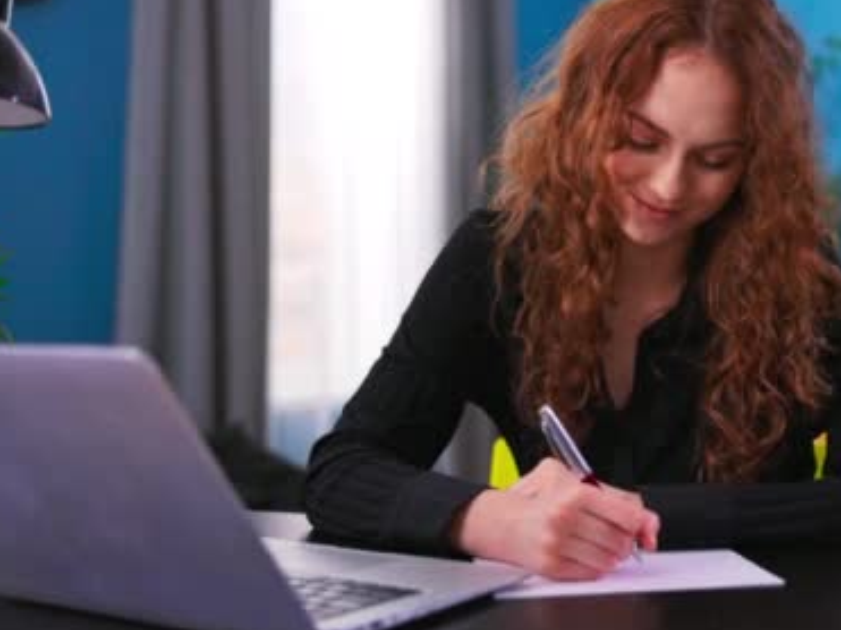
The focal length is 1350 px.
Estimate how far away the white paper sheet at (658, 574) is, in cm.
95.7
